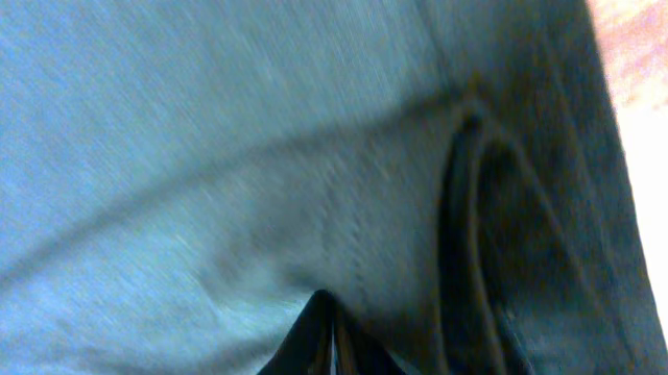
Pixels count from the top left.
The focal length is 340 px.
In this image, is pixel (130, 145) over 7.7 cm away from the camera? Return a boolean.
true
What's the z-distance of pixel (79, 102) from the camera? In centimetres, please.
10.8 cm
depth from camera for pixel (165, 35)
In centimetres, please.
9.2 cm
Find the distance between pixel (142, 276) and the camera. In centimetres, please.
13.1 cm
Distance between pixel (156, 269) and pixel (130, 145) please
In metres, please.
0.049 m
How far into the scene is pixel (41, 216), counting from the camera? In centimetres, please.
12.9 cm
